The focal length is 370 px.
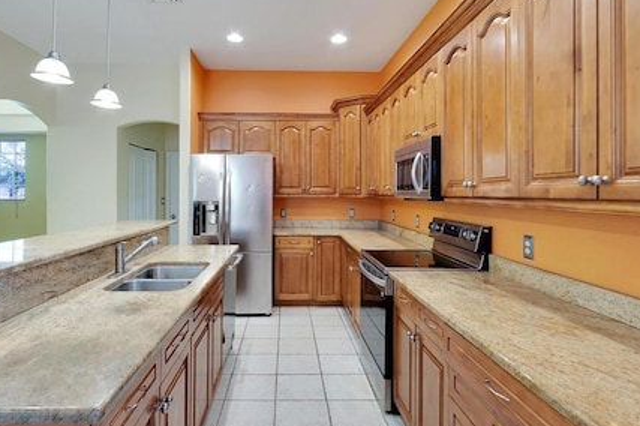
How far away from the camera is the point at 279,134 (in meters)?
4.58

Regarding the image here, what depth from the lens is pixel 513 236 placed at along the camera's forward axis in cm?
221

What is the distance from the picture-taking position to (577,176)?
1343mm

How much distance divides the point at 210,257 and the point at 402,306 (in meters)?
1.39

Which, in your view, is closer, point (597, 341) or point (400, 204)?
point (597, 341)

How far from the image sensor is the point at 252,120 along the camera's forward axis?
4.51 meters

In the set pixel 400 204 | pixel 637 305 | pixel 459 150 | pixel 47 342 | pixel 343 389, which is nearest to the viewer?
pixel 47 342

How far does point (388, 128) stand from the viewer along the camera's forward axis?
3.65 m

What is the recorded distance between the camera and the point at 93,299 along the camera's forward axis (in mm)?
1684

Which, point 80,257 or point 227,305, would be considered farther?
point 227,305

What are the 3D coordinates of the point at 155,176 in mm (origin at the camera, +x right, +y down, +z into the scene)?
(-3039, -693, 6456)

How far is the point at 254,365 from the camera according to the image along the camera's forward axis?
311 cm

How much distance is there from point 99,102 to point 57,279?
6.19ft

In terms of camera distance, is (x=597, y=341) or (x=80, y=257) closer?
(x=597, y=341)

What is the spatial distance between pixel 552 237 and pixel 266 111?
3.64m

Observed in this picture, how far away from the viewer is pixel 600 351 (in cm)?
127

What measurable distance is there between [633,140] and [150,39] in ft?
13.5

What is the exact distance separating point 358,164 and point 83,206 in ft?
11.8

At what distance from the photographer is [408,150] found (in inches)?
115

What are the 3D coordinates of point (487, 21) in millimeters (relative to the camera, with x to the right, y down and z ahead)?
(838, -975, 1843)

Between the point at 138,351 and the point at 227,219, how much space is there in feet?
9.93

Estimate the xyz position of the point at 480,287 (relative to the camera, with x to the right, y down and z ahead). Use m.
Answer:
(0.82, 0.37, 2.03)

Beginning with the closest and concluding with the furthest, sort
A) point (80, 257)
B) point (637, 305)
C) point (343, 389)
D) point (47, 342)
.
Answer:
point (47, 342)
point (637, 305)
point (80, 257)
point (343, 389)
